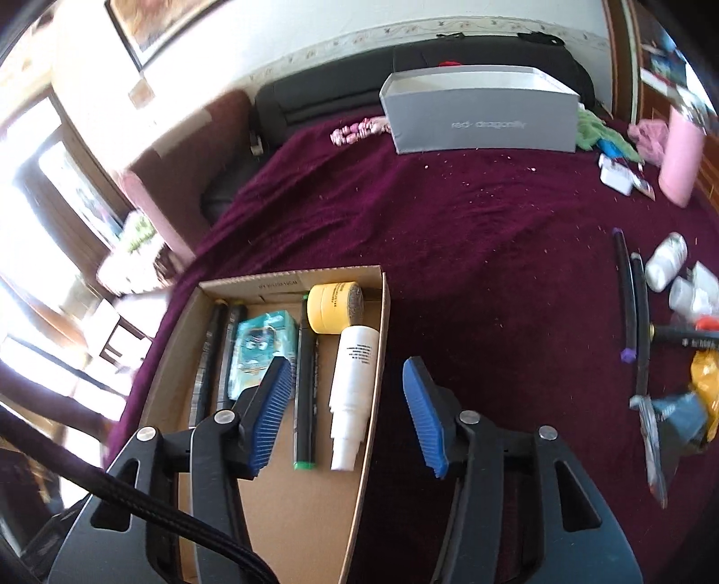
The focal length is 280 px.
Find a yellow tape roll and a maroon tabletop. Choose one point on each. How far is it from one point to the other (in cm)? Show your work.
Yellow tape roll: at (330, 308), depth ≈ 19.8 cm
Maroon tabletop: at (472, 252), depth ≈ 22.8 cm
Difference across the image ≈ 13.3 cm
Depth difference = 22.8 - 19.8 = 3.0 cm
Straight-line distance = √(difference across the image² + depth difference²) = √(13.3² + 3.0²) = 13.6 cm
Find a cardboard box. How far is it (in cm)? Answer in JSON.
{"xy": [379, 342], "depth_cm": 17.5}
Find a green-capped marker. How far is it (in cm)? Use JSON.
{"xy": [305, 387], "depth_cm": 19.0}
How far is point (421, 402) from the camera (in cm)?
8.6
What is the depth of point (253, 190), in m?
0.430
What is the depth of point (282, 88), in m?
1.156
